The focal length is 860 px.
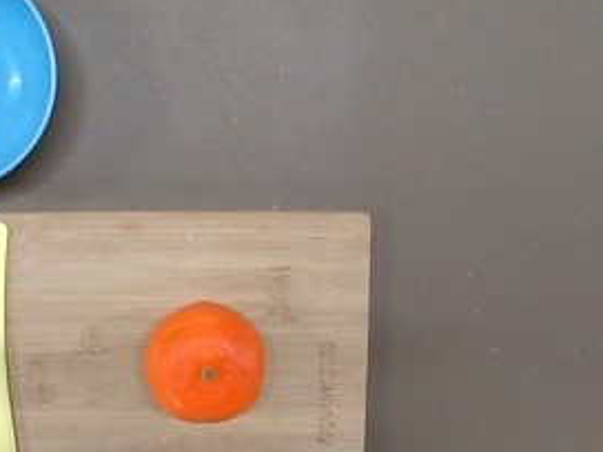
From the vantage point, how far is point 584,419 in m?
0.596

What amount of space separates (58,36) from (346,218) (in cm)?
21.3

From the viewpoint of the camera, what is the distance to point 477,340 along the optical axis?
1.911ft

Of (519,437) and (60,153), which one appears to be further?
(519,437)

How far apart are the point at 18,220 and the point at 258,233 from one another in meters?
0.151

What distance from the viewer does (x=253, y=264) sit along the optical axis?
0.546m

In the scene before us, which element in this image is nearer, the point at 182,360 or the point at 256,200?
the point at 182,360

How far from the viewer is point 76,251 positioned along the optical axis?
0.531 metres

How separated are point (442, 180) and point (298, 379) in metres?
0.158

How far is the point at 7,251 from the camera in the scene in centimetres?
52.4

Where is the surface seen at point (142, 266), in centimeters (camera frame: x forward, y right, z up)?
(53.7, -10.1, -2.6)

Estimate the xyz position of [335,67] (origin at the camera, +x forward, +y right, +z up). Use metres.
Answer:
(0.558, 0.020, 0.099)

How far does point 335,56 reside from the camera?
1.830 feet

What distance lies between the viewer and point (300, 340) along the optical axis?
1.815 feet

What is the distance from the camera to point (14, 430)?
53.2 centimetres

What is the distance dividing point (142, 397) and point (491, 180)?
0.868 ft

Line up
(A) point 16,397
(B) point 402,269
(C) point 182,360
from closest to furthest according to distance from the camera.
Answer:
1. (C) point 182,360
2. (A) point 16,397
3. (B) point 402,269

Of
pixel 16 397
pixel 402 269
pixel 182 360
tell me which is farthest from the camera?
pixel 402 269

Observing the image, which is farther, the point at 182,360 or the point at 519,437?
the point at 519,437

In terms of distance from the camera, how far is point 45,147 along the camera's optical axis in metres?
0.537

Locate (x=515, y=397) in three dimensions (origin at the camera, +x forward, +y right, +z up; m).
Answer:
(0.589, 0.142, -0.116)

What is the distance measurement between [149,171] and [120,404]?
0.496ft

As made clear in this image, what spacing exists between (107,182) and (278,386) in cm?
17.1
